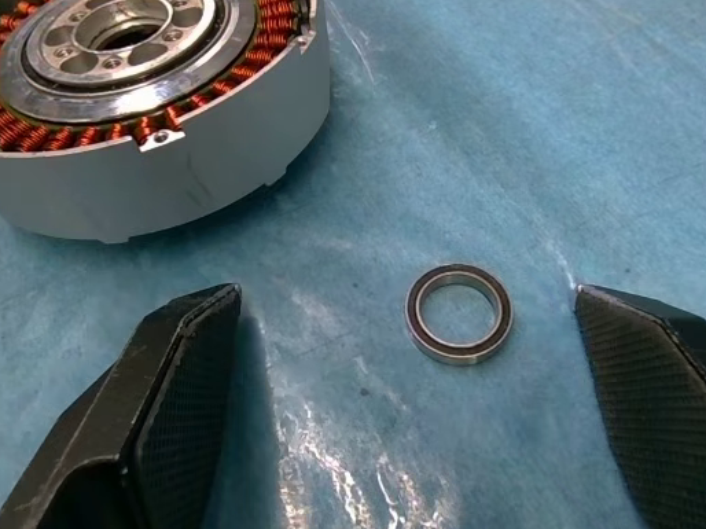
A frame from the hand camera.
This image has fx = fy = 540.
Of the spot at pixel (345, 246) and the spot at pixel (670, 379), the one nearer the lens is the spot at pixel (670, 379).
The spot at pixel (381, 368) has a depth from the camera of 101 millimeters.
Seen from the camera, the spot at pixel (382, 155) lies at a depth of 130 millimeters.
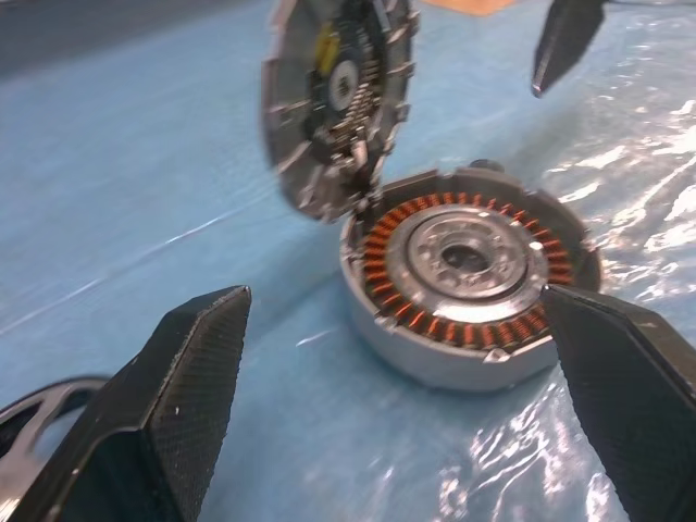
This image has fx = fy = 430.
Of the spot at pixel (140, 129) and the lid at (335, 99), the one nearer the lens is the lid at (335, 99).
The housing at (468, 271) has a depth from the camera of 158 millimeters.
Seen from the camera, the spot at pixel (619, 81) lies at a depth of 285 millimeters.
